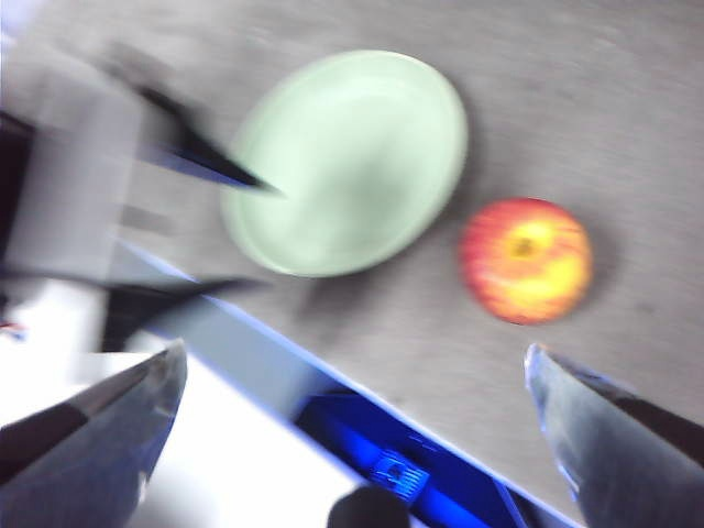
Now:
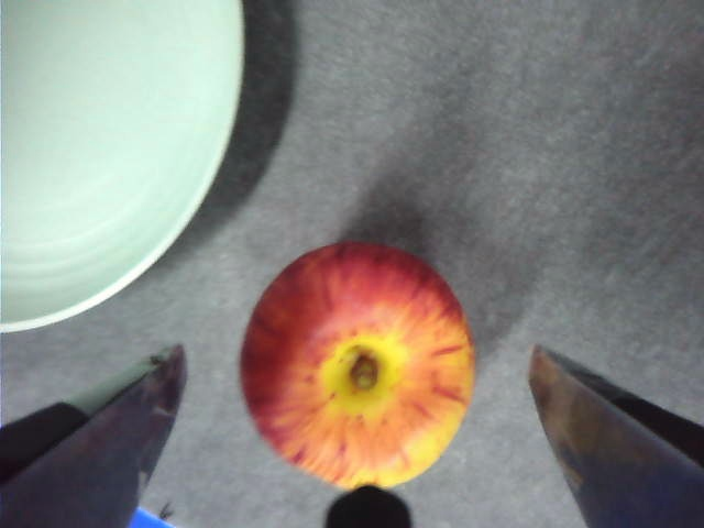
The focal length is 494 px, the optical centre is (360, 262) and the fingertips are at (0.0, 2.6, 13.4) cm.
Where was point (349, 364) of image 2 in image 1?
[516, 245]
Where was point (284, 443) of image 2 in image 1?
[481, 272]
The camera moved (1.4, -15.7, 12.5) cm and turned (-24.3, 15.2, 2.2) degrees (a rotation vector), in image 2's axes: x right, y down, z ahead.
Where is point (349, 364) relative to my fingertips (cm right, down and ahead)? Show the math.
In image 1: (516, 245)
Lens distortion: small
Without the rotation = (516, 245) rotated by (24.3, -15.2, -2.2) degrees = (383, 20)
Shift in y = 20 − 364 = -344 px
Pixels from centre = 20 − 262 = -242 px
Depth = (focal length × move down − pixels from centre × move ahead) / shift = (494 × (-15.7) − (-242) × 12.5) / (-344) = (-7755.8 − (-3025)) / (-344) = -4730.8 / (-344) = 13.8 cm
Right of the camera = (x − centre x) × depth / focal length = (349 − 360) × 13.8 / 494 = -0.3 cm
Down from the camera = (y − centre y) × depth / focal length = (364 − 262) × 13.8 / 494 = 2.8 cm
From the fingertips = (right, down, depth) − fingertips = (-0.3, 2.8, 13.8) − (0.0, 2.6, 13.4) = (-0.3, 0.2, 0.4) cm
Between the fingers? yes
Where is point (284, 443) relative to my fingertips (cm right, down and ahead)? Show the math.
In image 1: (481, 272)
Lens distortion: small
Without the rotation = (481, 272) rotated by (24.3, -15.2, -2.2) degrees = (346, 50)
Shift in y = 50 − 443 = -393 px
Pixels from centre = 50 − 262 = -212 px
Depth = (focal length × move down − pixels from centre × move ahead) / shift = (494 × (-15.7) − (-212) × 12.5) / (-393) = (-7755.8 − (-2650)) / (-393) = -5105.8 / (-393) = 13.0 cm
Right of the camera = (x − centre x) × depth / focal length = (284 − 360) × 13.0 / 494 = -2.0 cm
Down from the camera = (y − centre y) × depth / focal length = (443 − 262) × 13.0 / 494 = 4.8 cm
From the fingertips = (right, down, depth) − fingertips = (-2.0, 4.8, 13.0) − (0.0, 2.6, 13.4) = (-2.0, 2.2, -0.4) cm
Between the fingers? no
